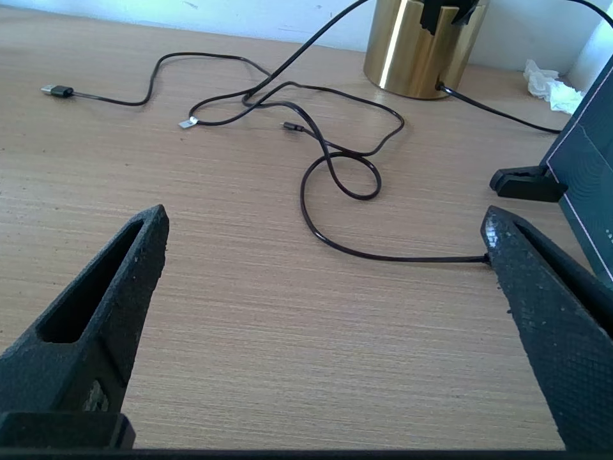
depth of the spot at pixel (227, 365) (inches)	10.4
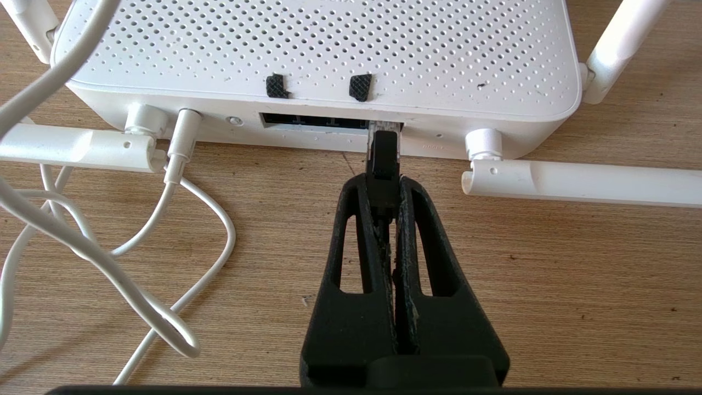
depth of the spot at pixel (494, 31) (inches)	5.5
